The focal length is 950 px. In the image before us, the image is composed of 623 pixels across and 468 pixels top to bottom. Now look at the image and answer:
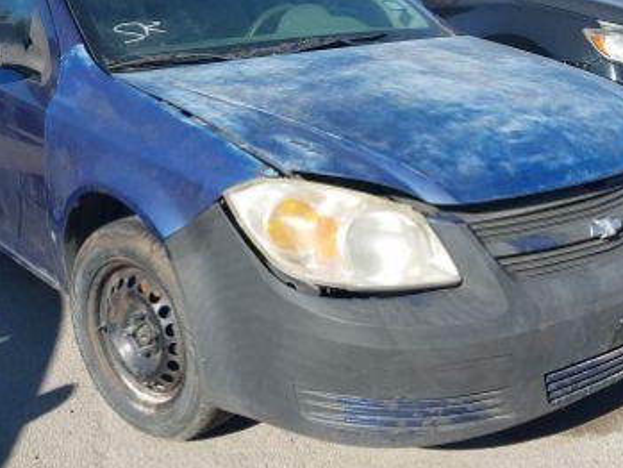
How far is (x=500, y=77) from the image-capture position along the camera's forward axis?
10.7ft

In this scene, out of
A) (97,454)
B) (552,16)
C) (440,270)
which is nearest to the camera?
(440,270)

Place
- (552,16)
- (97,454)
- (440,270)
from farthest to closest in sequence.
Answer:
(552,16) → (97,454) → (440,270)

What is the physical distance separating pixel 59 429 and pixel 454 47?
2.04 metres

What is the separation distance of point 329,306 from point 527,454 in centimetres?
99

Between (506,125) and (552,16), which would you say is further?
(552,16)

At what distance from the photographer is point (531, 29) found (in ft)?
18.7

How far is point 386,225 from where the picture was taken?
8.16 feet

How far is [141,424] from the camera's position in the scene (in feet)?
10.1

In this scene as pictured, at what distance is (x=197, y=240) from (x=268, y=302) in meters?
0.30

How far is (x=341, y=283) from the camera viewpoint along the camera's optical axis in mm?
2439

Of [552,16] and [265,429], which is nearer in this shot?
[265,429]

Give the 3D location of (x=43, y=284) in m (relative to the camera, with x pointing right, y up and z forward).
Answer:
(-1.22, -0.23, 4.32)

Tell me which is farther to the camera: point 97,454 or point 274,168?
point 97,454

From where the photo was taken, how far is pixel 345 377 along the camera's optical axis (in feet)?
8.01

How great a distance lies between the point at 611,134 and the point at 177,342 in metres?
1.47

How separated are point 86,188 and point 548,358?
59.2 inches

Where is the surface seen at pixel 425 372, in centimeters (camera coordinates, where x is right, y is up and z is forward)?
(29, -35, 244)

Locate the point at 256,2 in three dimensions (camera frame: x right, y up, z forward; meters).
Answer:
(-0.22, 0.91, 3.71)

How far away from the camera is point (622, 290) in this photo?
2.66m

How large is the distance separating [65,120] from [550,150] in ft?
5.11

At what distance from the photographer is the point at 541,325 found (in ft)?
8.21

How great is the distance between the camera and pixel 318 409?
2.52 metres
